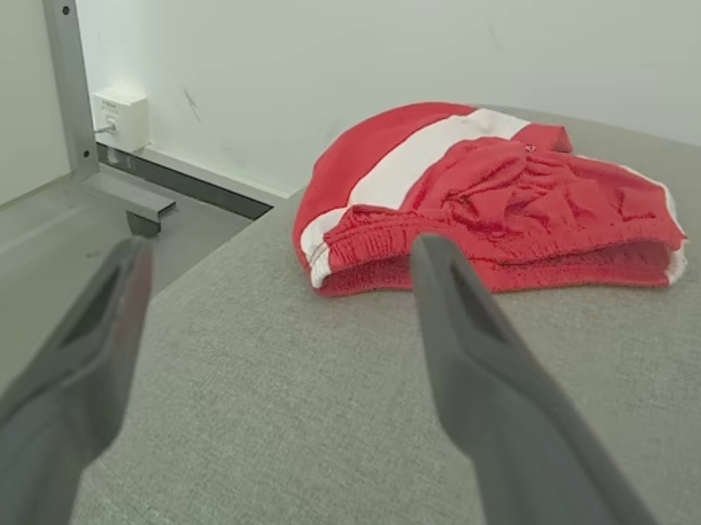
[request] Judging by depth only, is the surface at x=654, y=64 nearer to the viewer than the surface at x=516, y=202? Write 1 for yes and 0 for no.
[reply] 0
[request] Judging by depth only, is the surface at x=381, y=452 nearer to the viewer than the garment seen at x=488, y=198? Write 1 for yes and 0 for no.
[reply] 1
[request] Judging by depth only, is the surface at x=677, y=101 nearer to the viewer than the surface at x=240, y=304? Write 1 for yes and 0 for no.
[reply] 0
